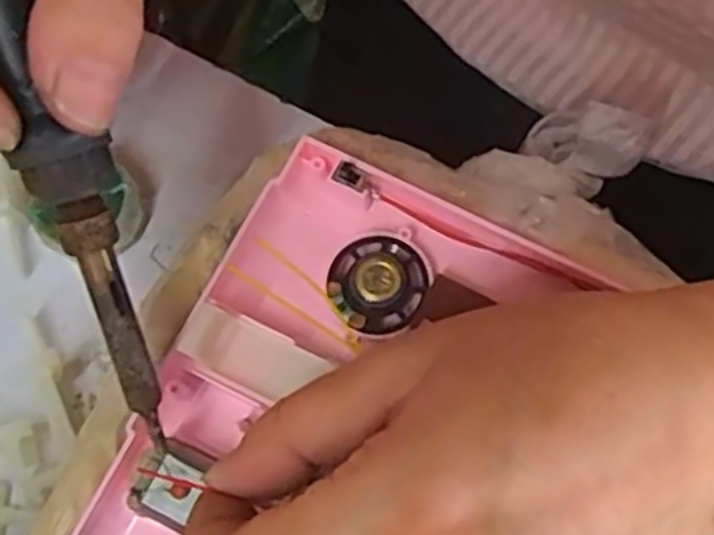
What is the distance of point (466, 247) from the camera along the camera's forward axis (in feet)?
0.807

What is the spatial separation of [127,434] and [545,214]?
128 millimetres

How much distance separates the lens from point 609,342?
168 mm

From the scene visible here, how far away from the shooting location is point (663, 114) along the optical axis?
29.9 cm

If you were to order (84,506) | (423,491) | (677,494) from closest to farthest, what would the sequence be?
(423,491), (677,494), (84,506)

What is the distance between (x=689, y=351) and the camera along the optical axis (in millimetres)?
169

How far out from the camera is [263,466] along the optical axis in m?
0.193

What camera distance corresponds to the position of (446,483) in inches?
5.77

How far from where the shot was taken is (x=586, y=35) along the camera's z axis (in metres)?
0.310

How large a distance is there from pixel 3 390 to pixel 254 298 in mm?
91

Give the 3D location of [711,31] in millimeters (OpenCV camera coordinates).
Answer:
(102, -68, 241)

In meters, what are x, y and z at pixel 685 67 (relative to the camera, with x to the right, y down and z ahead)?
(0.111, -0.067, 0.282)

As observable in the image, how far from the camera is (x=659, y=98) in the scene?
0.299 metres

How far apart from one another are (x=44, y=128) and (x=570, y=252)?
5.51 inches

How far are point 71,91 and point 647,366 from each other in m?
0.127

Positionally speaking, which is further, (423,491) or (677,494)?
(677,494)

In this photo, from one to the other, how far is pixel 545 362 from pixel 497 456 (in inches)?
0.93

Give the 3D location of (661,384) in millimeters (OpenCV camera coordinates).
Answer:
(60, 23, 164)

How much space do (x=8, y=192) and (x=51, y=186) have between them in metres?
0.097

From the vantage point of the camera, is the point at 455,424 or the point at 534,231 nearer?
the point at 455,424

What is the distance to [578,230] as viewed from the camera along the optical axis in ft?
0.787

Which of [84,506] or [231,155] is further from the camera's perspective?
[231,155]

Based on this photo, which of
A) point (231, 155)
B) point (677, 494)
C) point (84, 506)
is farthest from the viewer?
point (231, 155)
